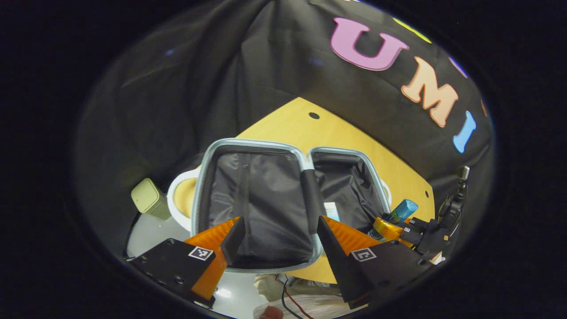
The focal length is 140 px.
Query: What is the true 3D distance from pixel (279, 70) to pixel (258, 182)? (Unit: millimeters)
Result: approx 683 millimeters
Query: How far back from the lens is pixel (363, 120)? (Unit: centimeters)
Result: Maybe 59.9 centimeters.
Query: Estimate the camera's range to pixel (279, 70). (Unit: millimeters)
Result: Approximately 601 millimeters.
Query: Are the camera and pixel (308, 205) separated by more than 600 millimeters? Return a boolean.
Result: False
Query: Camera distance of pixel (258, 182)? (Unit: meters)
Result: Pixel (258, 182) sits about 0.289 meters away.
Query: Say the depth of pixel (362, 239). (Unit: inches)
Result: I'd estimate 3.3 inches.
